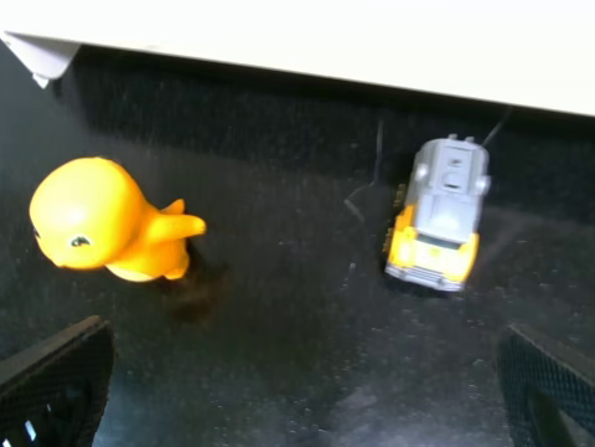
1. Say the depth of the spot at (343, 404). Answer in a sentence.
It's roughly 29.4 centimeters from the lens.
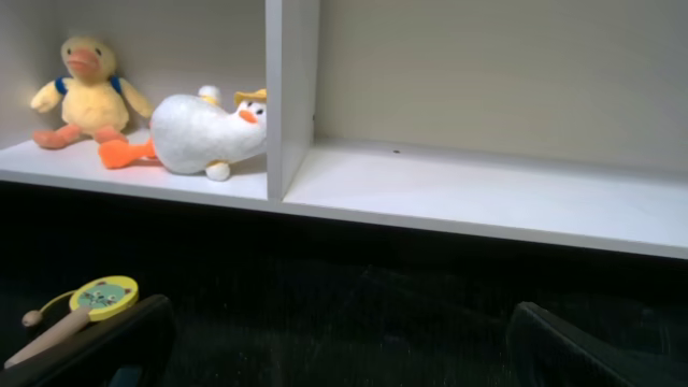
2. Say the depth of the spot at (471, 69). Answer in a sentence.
It's roughly 41.3 centimeters from the lens.
